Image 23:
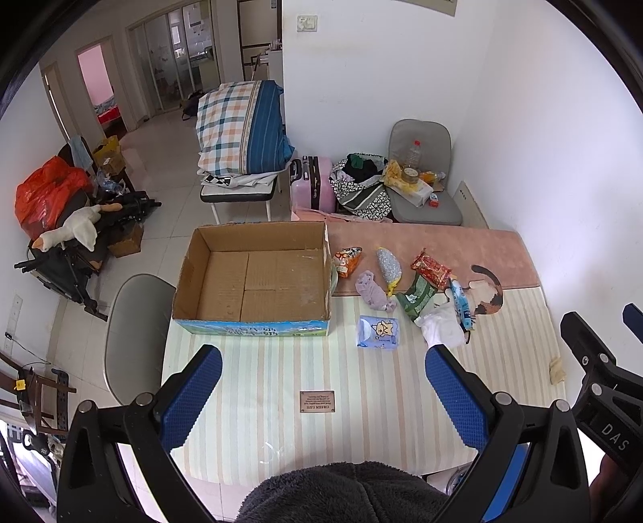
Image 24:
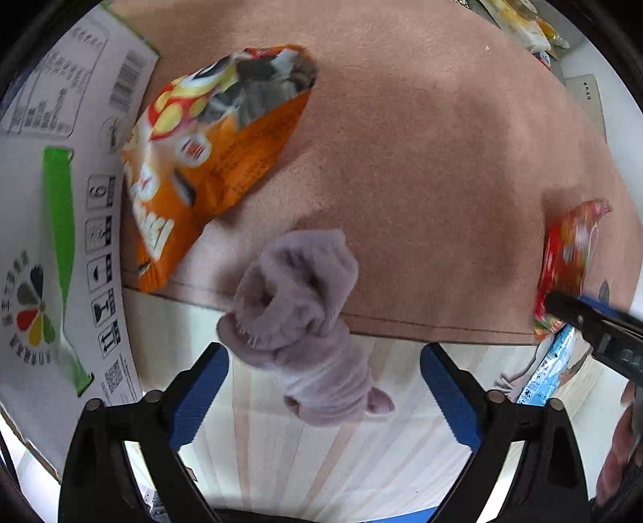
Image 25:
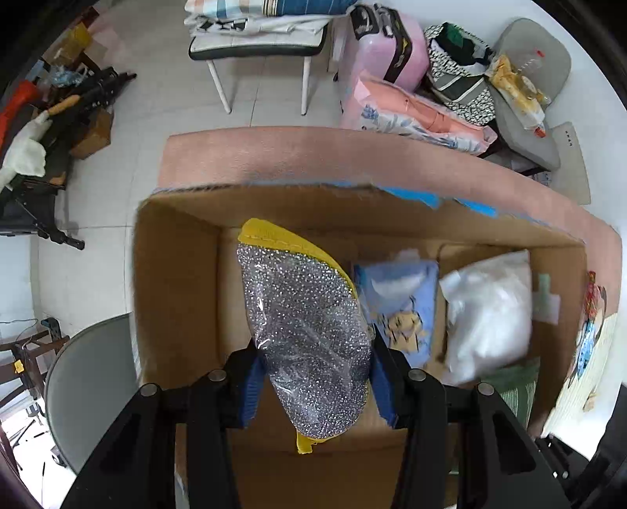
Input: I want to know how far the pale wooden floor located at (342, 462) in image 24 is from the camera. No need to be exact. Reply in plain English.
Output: It's 233 mm away.
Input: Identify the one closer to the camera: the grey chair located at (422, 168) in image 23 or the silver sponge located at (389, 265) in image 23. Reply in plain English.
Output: Closer: the silver sponge
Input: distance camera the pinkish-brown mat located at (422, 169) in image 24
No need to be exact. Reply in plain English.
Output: Around 135 mm.
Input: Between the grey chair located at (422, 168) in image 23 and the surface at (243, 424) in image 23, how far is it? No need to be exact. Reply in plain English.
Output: approx 1411 mm
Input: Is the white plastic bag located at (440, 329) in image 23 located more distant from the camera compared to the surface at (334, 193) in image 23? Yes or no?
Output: No.
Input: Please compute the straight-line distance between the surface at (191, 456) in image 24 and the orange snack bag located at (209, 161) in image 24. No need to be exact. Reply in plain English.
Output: It's about 340 mm.
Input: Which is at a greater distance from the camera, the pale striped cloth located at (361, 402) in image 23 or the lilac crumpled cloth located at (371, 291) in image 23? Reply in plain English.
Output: That would be the lilac crumpled cloth.
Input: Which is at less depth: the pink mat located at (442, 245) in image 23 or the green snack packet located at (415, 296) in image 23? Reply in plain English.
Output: Looks like the green snack packet.
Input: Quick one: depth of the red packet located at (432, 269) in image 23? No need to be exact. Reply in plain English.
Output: Approximately 618 mm.
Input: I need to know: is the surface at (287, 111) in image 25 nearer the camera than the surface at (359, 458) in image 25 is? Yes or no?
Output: No.
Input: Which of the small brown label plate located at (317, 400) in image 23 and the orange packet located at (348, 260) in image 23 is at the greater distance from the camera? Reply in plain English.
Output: I'd go with the orange packet.
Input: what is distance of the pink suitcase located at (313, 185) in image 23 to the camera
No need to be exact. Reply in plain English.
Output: 1173 mm.
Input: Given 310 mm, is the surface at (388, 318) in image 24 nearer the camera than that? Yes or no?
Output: Yes.
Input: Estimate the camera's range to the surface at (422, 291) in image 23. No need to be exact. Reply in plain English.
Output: 578 mm from the camera.
